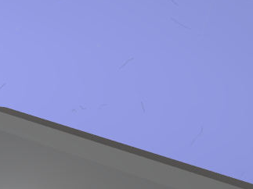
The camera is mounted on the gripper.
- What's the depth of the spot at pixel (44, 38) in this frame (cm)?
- Its depth is about 15.9 cm.
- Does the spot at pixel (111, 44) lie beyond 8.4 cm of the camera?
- yes
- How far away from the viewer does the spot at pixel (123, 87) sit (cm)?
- Approximately 15.4 cm.
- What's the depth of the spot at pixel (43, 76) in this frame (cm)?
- The camera is 15.7 cm from the spot at pixel (43, 76).
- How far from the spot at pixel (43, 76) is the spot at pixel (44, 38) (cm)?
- Around 1.9 cm, point to point.
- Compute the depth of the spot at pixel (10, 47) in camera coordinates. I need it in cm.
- Close to 16.0 cm.
